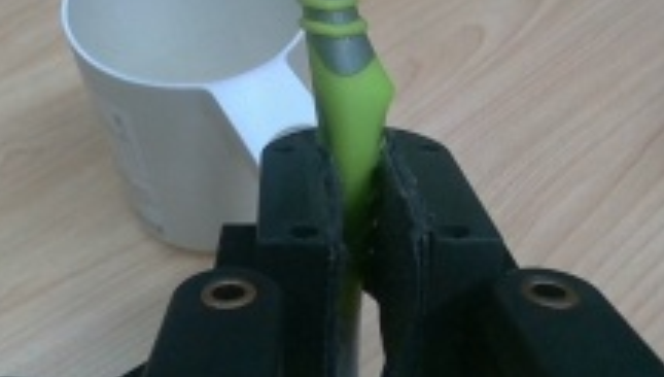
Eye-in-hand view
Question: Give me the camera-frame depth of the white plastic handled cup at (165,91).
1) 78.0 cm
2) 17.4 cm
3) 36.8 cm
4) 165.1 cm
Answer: 2) 17.4 cm

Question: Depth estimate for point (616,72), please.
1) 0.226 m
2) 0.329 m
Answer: 2) 0.329 m

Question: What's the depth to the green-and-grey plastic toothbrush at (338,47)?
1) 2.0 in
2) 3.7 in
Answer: 2) 3.7 in

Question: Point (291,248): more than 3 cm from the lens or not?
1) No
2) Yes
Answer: 2) Yes

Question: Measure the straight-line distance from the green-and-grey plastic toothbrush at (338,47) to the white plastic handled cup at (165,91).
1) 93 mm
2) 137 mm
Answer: 1) 93 mm

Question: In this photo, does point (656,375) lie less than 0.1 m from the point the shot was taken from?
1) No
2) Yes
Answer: 2) Yes

